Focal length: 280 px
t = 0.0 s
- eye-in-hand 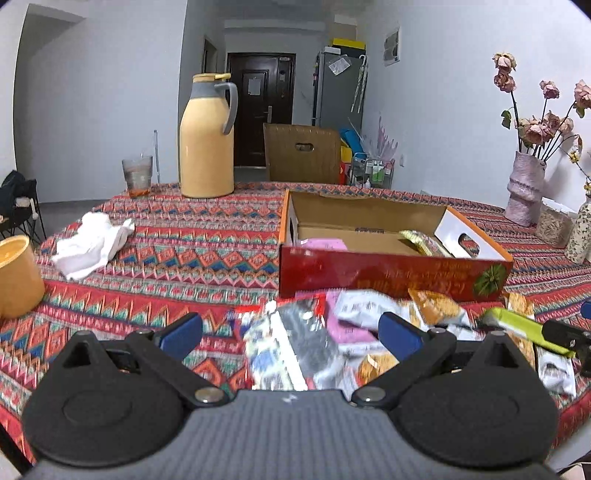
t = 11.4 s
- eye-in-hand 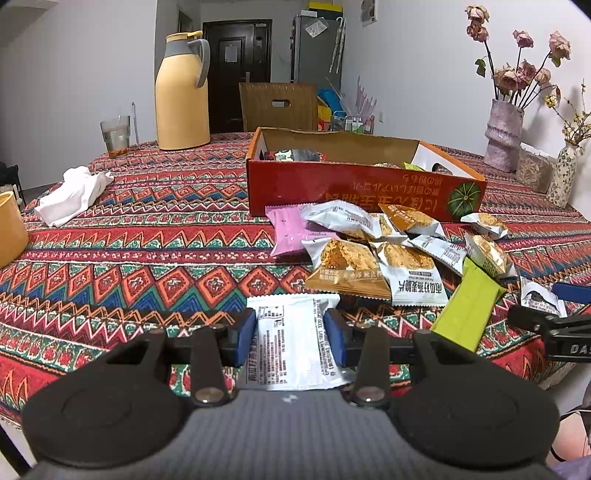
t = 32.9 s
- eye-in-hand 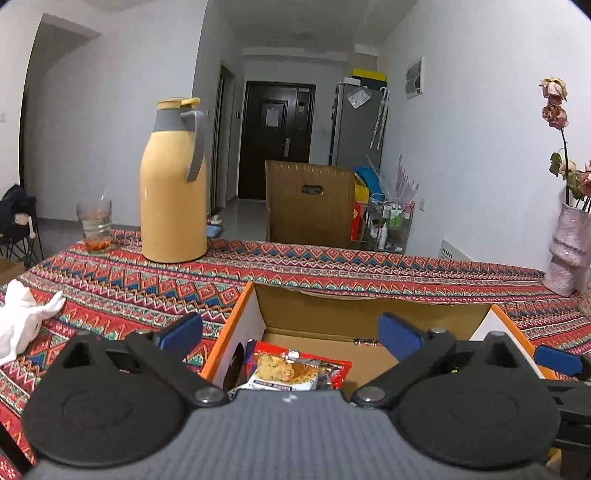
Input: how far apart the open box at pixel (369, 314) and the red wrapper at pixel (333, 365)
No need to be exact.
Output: About 109 millimetres
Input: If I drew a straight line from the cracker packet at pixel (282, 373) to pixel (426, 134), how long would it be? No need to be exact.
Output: About 2049 millimetres
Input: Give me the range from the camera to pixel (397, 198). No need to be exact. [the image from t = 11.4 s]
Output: About 319 millimetres
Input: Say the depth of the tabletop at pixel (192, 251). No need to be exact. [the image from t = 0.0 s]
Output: About 410 millimetres
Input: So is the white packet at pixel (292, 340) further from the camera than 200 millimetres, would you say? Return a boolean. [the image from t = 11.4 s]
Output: False
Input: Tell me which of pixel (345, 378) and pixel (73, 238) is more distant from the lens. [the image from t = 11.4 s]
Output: Pixel (73, 238)
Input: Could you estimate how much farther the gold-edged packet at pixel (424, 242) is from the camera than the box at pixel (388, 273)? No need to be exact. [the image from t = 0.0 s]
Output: About 134 millimetres
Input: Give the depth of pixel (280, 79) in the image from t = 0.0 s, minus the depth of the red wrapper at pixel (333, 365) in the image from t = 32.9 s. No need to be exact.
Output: 3956 millimetres
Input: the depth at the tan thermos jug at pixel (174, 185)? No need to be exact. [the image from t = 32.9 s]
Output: About 450 millimetres
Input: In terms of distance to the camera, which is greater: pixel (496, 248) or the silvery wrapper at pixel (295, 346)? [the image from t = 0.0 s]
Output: Pixel (496, 248)
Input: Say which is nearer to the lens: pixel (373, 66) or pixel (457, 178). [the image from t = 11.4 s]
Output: Pixel (457, 178)
